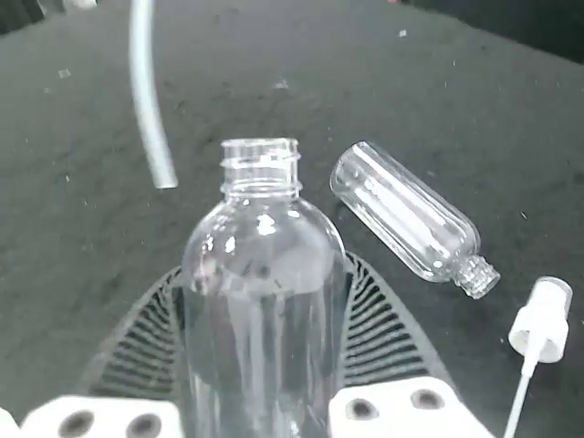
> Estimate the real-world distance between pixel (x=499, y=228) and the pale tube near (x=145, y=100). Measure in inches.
My estimate is 12.2 inches.
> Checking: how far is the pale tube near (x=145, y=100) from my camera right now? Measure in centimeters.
38.0 centimeters from the camera.
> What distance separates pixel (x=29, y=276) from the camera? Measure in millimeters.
Around 261 millimeters.
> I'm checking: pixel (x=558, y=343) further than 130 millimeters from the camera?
yes
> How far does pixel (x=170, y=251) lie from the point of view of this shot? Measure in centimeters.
Estimated at 26.4 centimeters.
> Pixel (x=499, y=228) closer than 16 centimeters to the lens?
no
